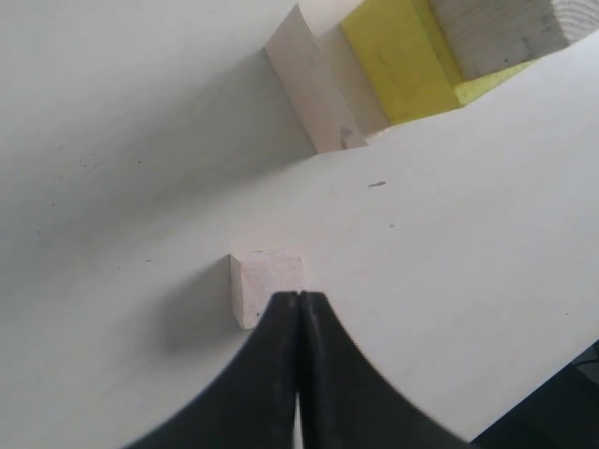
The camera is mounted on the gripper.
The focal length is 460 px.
### Give me the range from the camera to the spot at <483, 143>.
A) 356 millimetres B) 958 millimetres C) 584 millimetres D) 1571 millimetres
A)

### Give me the range from the camera to the spot at <480, 70>.
A) 287 millimetres B) 178 millimetres
B)

### Give me the range from the camera to the spot at <577, 378>.
A) 403 millimetres B) 214 millimetres
A)

### Give me the range from the camera to the spot at <288, 124>.
A) 822 millimetres B) 1337 millimetres C) 506 millimetres D) 311 millimetres
D)

### Give me the range from the camera to the spot at <44, 379>.
A) 401 millimetres B) 282 millimetres C) 569 millimetres
B)

